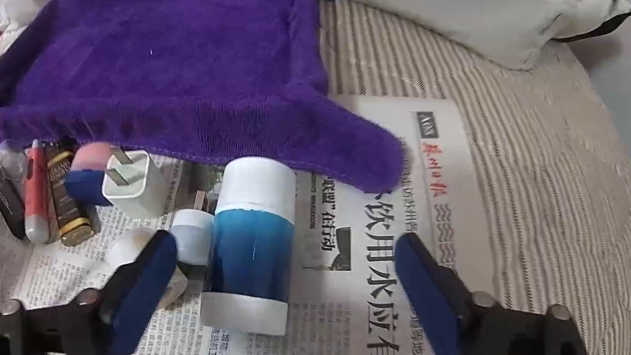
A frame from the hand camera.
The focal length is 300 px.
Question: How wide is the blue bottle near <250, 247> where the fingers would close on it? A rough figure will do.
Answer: 0.03 m.

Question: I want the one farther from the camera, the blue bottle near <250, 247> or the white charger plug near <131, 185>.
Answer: The white charger plug.

